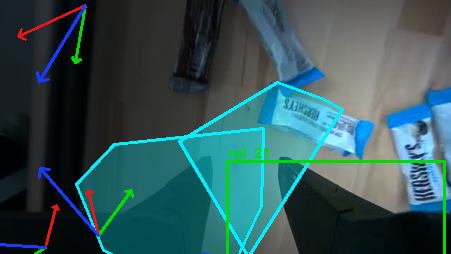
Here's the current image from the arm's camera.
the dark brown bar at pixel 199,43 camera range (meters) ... 0.168
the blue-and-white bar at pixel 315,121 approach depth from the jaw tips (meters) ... 0.071
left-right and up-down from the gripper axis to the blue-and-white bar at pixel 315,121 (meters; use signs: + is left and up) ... -0.058, +0.001
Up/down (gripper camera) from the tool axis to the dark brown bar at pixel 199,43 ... up
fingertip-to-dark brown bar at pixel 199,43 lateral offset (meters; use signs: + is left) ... +0.031
